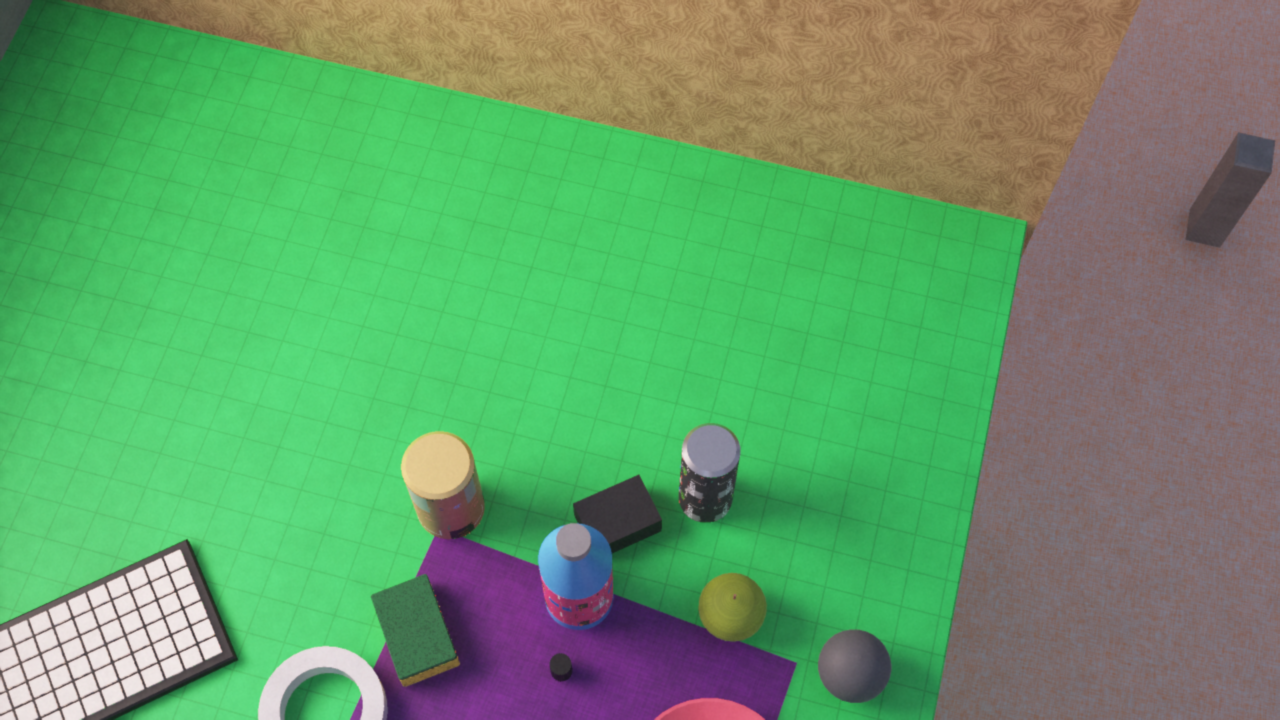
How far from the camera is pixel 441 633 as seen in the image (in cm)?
147.3

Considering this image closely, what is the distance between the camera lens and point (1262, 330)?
2588 millimetres

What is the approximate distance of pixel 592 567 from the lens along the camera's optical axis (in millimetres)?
1390

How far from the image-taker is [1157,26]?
9.313 feet

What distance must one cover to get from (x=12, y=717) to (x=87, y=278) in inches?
18.14

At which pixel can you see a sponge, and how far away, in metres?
[414,630], 1.474 metres

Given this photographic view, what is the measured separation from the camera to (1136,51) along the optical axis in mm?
2816

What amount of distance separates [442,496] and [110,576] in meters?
0.34

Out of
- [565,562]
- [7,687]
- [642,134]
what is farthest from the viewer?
[642,134]

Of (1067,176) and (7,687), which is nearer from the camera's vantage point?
(7,687)

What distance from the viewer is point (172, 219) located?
169.3cm

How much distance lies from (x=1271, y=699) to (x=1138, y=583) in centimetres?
24.6

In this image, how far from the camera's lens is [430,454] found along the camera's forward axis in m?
1.45

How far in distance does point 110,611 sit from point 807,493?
67.3 centimetres

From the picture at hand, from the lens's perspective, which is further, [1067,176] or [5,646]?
[1067,176]

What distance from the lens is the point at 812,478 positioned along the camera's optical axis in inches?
61.96

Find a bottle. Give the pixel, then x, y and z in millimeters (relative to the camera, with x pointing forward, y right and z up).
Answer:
(577,576), at (1388, -54, -188)

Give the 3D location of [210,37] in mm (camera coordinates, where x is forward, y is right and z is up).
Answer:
(1791, -482, 362)

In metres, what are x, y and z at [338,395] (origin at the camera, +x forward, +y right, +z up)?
(1.609, -0.304, -0.036)
